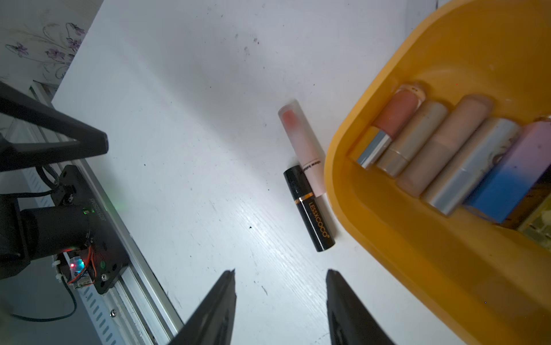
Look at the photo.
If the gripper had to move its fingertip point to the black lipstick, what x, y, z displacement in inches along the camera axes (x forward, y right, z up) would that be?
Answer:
(3.5, 1.1, 0.7)
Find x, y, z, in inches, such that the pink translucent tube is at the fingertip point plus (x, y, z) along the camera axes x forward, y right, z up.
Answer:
(3.8, 1.0, 2.9)
